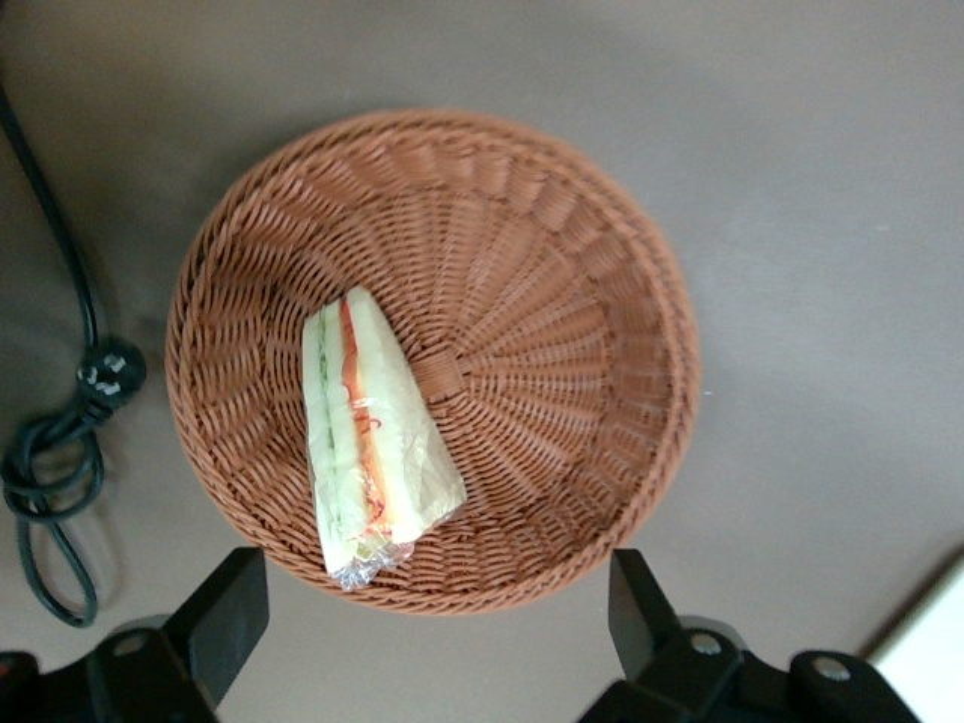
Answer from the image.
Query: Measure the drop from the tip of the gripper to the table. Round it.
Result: About 22 centimetres.
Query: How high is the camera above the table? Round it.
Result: About 36 centimetres.
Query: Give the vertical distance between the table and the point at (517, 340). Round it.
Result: About 2 centimetres.
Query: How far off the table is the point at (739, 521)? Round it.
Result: About 0 centimetres.
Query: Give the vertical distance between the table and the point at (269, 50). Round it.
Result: About 0 centimetres.
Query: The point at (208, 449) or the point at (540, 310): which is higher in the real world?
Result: The point at (208, 449).
